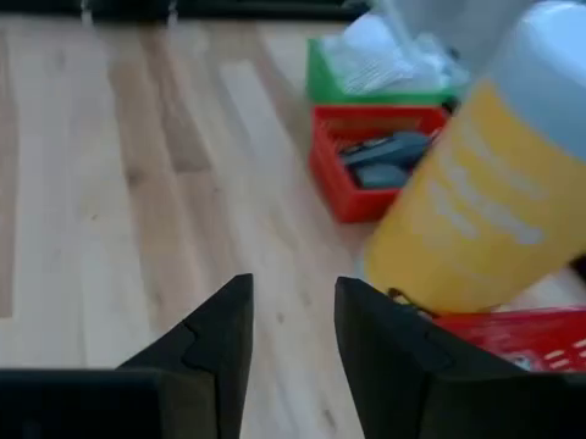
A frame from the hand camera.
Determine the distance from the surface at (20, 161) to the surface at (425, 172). ~33.1 centimetres
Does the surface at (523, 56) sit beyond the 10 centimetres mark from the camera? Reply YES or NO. YES
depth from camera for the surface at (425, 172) ~25.7 centimetres
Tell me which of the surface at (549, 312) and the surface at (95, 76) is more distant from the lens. the surface at (95, 76)
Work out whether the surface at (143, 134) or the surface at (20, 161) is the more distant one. the surface at (143, 134)
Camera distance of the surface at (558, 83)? ~17.3 centimetres
